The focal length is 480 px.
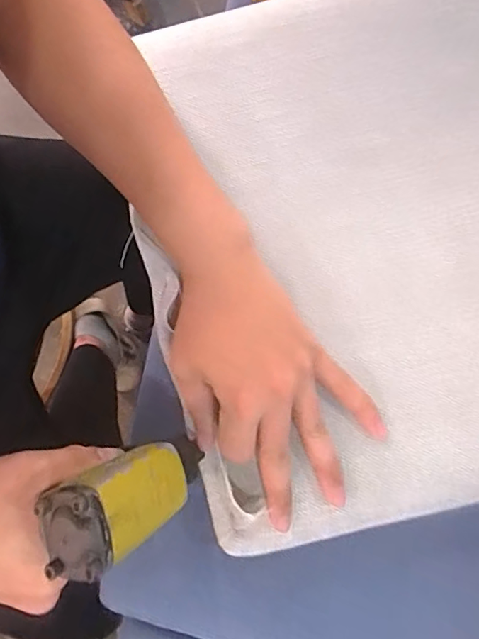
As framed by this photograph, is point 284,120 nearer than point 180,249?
No

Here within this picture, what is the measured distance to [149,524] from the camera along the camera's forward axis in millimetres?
316

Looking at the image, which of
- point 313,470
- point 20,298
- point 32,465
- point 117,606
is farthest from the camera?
point 20,298

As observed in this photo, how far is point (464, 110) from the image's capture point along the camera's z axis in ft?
1.388

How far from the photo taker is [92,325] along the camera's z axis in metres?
1.011

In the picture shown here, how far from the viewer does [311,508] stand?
400mm

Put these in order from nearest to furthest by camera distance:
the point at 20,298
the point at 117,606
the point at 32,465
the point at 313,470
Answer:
1. the point at 32,465
2. the point at 313,470
3. the point at 117,606
4. the point at 20,298

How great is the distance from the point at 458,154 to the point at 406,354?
0.174 meters

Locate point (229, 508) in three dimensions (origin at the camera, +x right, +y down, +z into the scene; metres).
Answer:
(-0.013, 0.132, 0.408)

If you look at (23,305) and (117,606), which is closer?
(117,606)

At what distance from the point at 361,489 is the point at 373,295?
0.139 m

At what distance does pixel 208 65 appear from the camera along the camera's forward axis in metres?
0.400

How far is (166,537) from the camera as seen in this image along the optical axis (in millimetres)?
445

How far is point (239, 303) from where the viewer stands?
34.3 cm

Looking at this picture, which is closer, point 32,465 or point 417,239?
point 32,465

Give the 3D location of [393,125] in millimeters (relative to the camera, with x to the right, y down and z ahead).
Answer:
(131, -170, 418)

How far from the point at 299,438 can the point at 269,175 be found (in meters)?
0.203

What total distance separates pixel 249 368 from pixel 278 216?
13.8 centimetres

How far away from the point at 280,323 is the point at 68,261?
37.7 centimetres

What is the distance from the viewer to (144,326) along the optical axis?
1171mm

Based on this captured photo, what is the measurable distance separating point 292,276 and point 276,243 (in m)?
0.029

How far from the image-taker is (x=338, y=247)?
41.1cm

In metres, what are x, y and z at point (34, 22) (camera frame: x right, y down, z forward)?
(-0.132, -0.191, 0.263)
